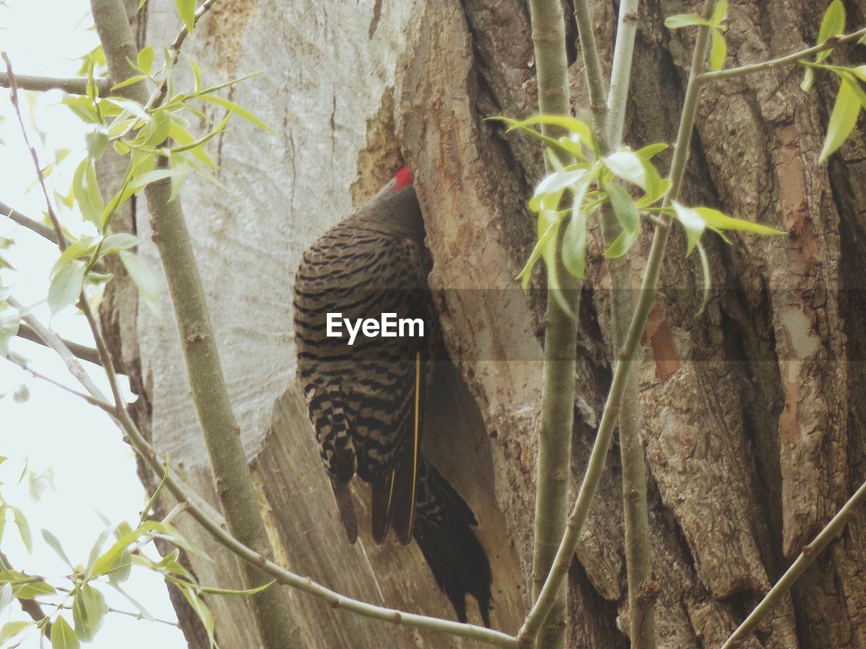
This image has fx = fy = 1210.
Find the distance between the woodpecker and the camera. A rough figure will do. 69 centimetres
